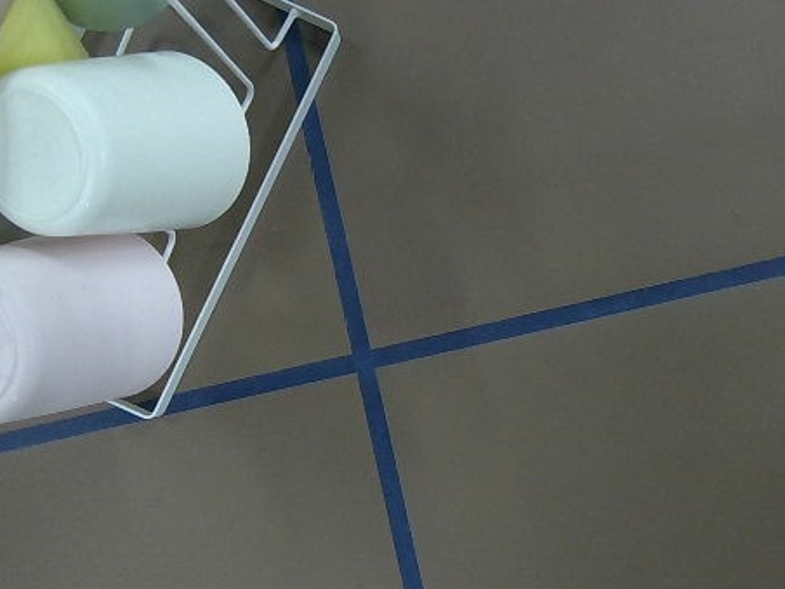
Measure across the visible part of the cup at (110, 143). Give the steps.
Actual span ≈ 6.3 cm
Opposite edges: (103, 58), (119, 231)
Apparent span = √((119 − 103)² + (231 − 58)²) = 174 px
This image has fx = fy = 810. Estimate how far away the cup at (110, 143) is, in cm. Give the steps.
Distance from the camera = focal length × actual span ÷ apparent span = 810 × 6.3 ÷ 174 = 29.3 cm
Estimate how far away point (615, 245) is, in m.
0.42
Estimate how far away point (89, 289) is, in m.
0.29
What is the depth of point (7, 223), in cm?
31.4
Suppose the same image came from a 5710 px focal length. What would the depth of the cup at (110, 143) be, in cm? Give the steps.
Distance from the camera = focal length × actual span ÷ apparent span = 5710 × 6.3 ÷ 174 = 206.7 cm
